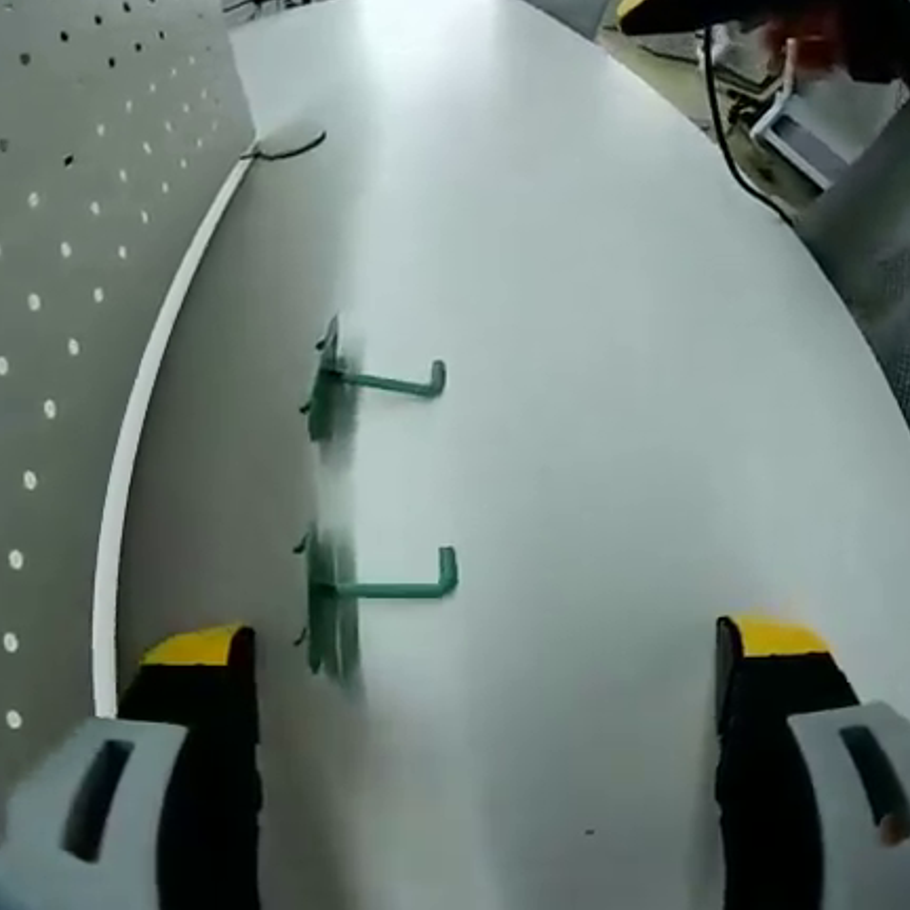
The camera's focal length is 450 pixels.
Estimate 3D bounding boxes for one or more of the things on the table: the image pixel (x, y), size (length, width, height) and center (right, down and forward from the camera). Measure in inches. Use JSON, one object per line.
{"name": "green pegboard hook", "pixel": [331, 371], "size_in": [1.7, 1.6, 0.6], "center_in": [-1.0, -0.9, 5.8]}

